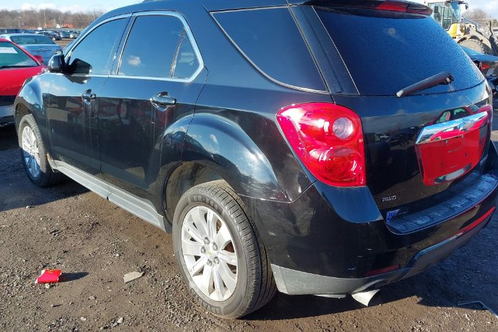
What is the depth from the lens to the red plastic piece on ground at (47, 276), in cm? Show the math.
Edge pixels: (38, 276), (60, 276)
Actual span across the line of sight ≈ 16.0 cm
Span in pixels = 60 − 38 = 22 px
Focal length ≈ 440 px
Distance from the camera = focal length × actual span ÷ span in pixels = 440 × 16.0 ÷ 22 = 320.0 cm
